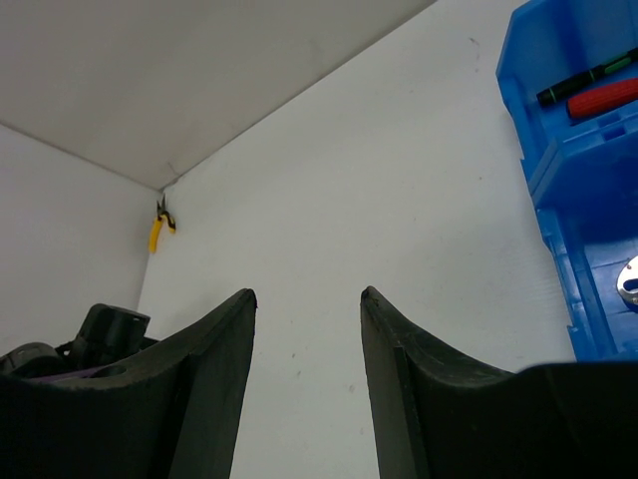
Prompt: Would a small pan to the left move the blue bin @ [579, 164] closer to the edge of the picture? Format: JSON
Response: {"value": "yes"}

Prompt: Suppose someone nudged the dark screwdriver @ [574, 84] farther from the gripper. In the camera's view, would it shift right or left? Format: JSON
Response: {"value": "right"}

